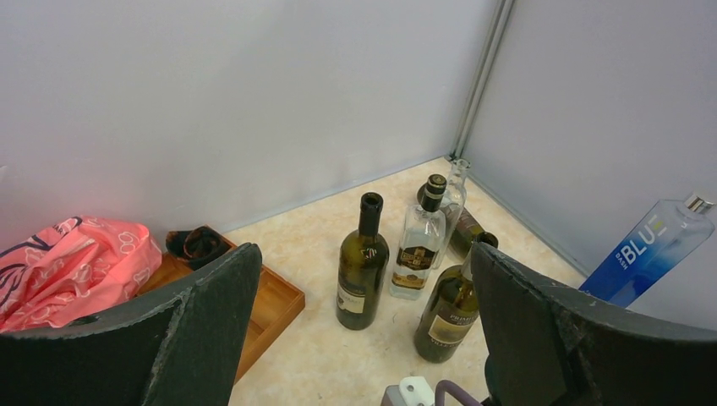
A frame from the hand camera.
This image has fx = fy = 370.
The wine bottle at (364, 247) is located 372 millimeters from the end effector's fingertips.
